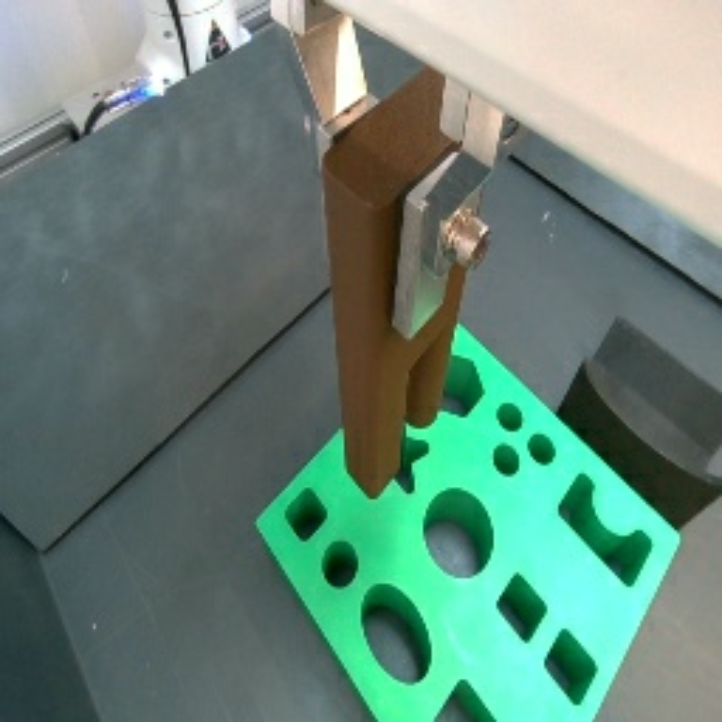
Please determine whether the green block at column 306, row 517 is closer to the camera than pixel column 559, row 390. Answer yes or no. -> Yes
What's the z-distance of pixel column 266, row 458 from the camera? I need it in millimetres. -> Its depth is about 421 millimetres.
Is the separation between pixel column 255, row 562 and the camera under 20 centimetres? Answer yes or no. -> No
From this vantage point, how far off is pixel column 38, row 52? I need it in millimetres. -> Depth: 649 millimetres.
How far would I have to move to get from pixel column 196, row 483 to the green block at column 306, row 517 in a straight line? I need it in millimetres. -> About 113 millimetres, straight-line.
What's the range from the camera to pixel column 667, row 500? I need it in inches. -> The camera is 14.3 inches from pixel column 667, row 500.
